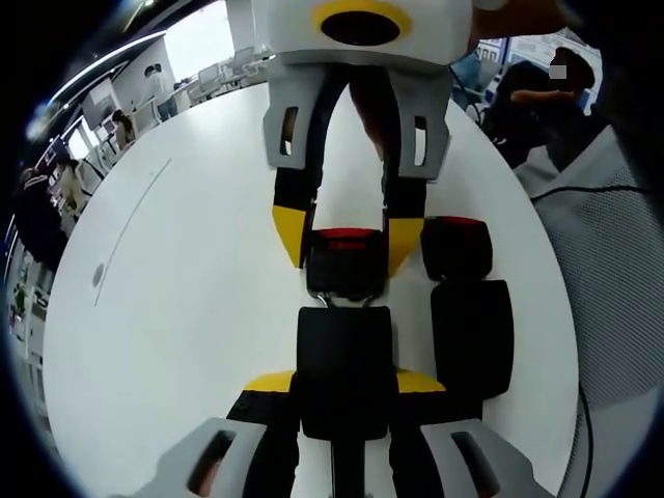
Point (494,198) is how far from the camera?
19.5 cm
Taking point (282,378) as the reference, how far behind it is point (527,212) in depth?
9.4 cm
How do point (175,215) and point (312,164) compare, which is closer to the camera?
point (312,164)
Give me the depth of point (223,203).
20.0 cm
